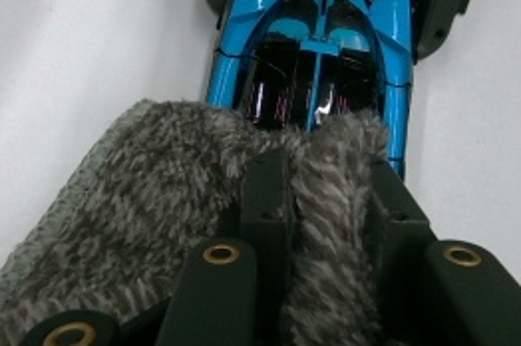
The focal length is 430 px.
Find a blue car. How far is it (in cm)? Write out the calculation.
Location: (313, 62)
Opposite edges: (222, 32), (412, 67)
Apparent span = sqrt((412 - 222)^2 + (67 - 32)^2) = 193 px
Actual span: about 6.4 cm
Distance from the camera = focal length * actual span / apparent span = 430 * 6.4 / 193 = 14.3 cm
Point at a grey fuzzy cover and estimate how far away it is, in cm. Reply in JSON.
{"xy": [146, 193], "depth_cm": 8.9}
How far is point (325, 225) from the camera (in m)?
0.078
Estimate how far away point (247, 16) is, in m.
0.144
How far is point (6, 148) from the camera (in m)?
0.149
